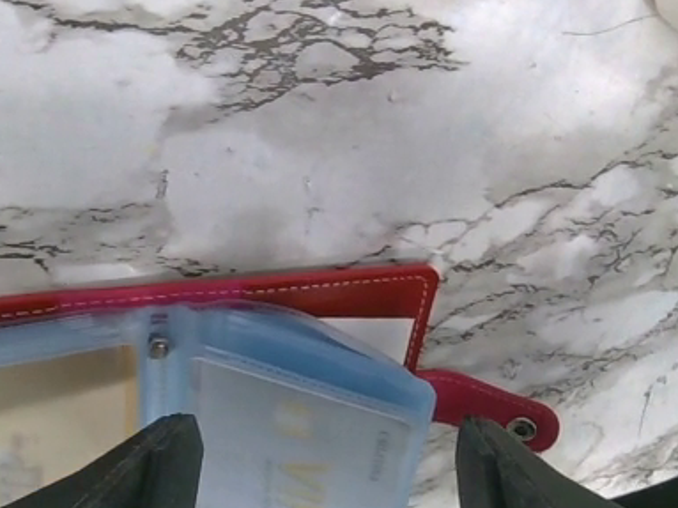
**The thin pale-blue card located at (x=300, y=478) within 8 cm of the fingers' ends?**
Yes

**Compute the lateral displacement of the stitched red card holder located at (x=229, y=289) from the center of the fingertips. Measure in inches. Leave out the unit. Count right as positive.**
-1.0

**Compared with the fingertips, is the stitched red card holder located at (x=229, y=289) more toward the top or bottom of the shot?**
Top

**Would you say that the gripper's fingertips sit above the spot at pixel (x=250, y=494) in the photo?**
Yes

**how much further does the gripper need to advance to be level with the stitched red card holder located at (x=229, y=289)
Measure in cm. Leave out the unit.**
4.0

